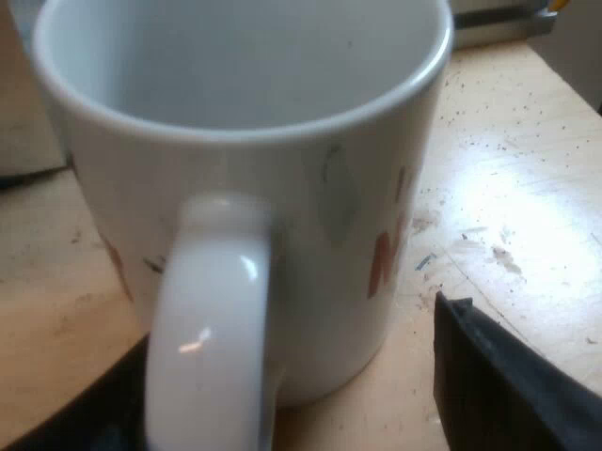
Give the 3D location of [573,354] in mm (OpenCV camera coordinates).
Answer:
(81, 37, 177)

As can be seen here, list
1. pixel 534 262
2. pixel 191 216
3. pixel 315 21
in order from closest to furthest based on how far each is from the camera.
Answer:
1. pixel 191 216
2. pixel 315 21
3. pixel 534 262

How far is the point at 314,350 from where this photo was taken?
0.446ft

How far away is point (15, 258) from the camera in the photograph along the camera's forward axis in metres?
0.200

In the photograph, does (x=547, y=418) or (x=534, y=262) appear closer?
(x=547, y=418)

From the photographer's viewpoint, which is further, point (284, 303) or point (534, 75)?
point (534, 75)

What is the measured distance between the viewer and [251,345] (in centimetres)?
8.4

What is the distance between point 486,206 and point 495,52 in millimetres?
113

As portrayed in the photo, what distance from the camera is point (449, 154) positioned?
0.791 ft

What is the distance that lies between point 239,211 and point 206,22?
7.3 centimetres

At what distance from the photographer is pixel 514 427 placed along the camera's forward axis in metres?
0.081

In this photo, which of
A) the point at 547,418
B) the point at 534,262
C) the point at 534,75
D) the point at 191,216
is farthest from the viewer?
the point at 534,75

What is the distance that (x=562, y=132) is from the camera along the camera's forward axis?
252mm

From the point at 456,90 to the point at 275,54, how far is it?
14.1 centimetres

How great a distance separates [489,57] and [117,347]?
225 mm

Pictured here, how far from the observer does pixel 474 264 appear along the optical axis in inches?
7.92

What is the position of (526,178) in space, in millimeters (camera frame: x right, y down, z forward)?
(87, -23, 232)

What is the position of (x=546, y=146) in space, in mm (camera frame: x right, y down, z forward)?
(100, -38, 245)

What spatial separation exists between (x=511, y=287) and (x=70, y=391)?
14.2 cm

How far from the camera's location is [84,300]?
189 mm

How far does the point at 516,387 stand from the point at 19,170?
0.206 metres

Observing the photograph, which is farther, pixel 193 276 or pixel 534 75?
pixel 534 75

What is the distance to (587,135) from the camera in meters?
0.250
